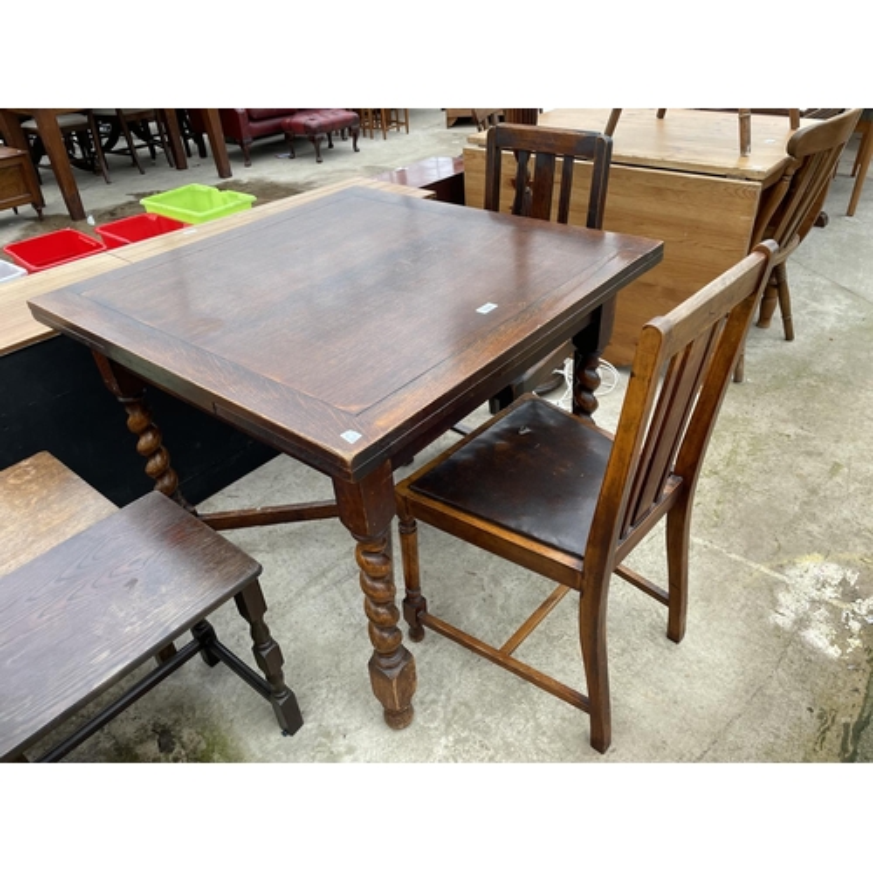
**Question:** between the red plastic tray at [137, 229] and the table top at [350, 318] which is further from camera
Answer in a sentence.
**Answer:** The more distant is the red plastic tray.

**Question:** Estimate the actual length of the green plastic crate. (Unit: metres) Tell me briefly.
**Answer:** Around 0.41 m, longest side.

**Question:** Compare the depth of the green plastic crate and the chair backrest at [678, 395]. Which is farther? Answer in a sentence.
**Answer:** I'd go with the green plastic crate.

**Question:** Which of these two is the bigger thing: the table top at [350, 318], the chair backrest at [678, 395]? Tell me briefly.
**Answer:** Going with the table top.

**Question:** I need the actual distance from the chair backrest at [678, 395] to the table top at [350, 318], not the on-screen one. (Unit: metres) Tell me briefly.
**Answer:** approx 0.63 m

